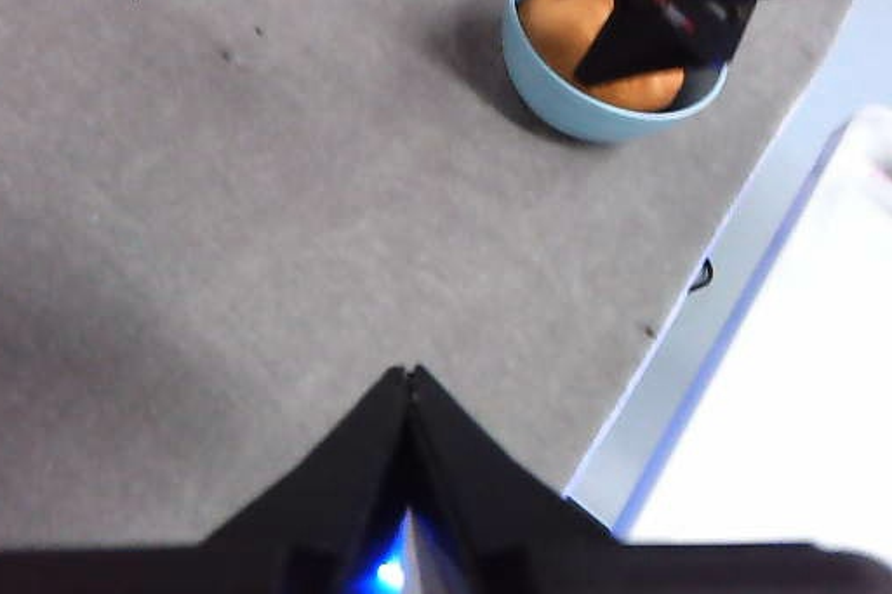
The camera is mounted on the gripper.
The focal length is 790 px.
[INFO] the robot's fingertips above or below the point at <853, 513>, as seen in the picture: Above
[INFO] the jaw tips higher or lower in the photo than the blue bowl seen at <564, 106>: Lower
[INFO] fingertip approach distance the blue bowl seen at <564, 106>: 0.281 metres
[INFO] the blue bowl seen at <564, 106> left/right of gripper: Right
